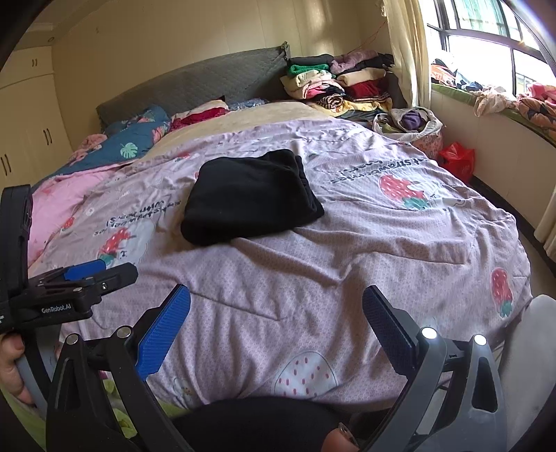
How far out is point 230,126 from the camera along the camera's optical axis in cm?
106.4

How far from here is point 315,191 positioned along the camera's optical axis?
367mm

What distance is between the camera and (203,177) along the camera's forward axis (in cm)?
35.6

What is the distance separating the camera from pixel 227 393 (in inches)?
6.39

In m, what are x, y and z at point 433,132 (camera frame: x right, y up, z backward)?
(1.055, 0.643, -1.039)

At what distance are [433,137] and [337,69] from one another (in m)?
0.95

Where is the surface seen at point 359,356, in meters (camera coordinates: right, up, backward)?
(0.075, -0.117, -0.158)

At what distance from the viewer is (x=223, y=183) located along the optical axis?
32.9 centimetres

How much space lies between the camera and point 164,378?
16.3 centimetres

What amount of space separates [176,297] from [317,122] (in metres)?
0.81

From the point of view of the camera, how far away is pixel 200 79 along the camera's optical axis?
162.2 cm

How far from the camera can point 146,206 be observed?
44.3 cm

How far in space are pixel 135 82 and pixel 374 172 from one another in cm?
256.2

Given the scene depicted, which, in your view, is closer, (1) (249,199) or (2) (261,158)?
(1) (249,199)

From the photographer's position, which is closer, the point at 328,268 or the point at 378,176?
the point at 328,268

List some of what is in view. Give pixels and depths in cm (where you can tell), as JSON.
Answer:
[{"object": "red bag", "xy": [457, 158]}, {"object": "window sill", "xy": [463, 97]}, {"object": "grey headboard", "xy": [195, 83], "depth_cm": 163.3}, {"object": "blue floral quilt", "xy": [132, 143], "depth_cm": 94.8}]

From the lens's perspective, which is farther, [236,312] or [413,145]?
[413,145]

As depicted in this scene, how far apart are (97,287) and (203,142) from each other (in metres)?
0.72
